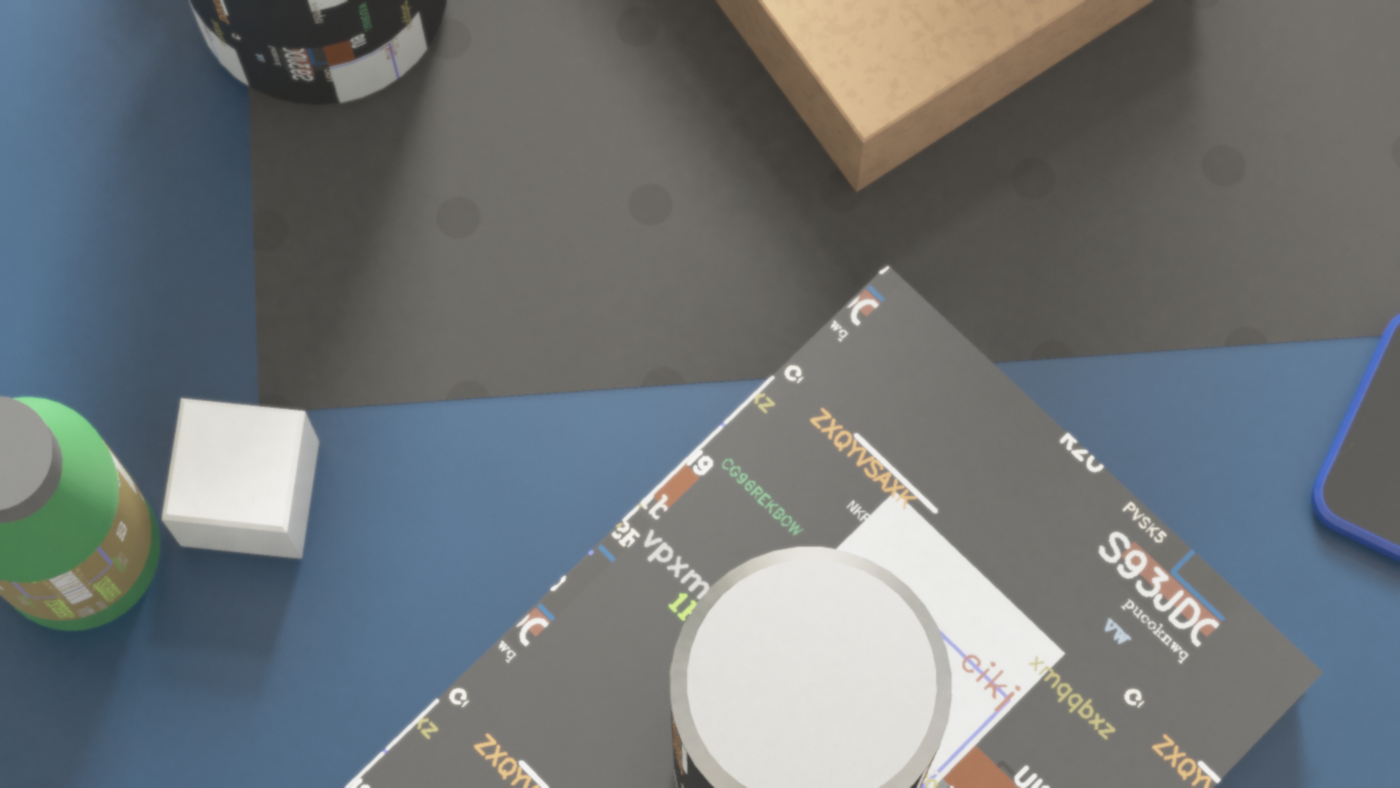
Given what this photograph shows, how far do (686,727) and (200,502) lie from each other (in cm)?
19.3

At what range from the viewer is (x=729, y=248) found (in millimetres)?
887

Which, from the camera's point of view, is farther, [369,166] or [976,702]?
[369,166]

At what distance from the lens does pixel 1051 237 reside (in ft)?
2.913

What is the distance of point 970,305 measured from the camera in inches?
34.73

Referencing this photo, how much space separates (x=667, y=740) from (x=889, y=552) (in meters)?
0.081

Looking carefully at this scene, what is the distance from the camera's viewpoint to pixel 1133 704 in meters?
0.823

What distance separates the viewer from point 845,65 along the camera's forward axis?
85.8 centimetres

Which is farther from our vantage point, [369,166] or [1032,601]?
[369,166]

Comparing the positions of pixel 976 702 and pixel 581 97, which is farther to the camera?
pixel 581 97

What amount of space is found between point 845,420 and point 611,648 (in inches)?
3.61

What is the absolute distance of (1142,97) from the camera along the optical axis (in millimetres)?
900

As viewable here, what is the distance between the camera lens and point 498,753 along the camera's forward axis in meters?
0.819

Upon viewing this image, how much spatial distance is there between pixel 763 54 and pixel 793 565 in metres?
0.233

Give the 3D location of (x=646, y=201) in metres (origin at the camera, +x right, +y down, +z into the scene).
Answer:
(-0.016, -0.057, 0.891)

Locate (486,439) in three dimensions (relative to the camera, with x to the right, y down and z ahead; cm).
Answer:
(-6.2, 1.3, 87.2)

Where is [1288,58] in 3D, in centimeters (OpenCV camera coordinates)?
(17.6, -10.0, 90.3)

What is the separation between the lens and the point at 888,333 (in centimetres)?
85.2

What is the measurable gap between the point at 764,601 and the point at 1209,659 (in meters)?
0.174

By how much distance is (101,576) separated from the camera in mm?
817

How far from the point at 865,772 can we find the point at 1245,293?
0.828 feet
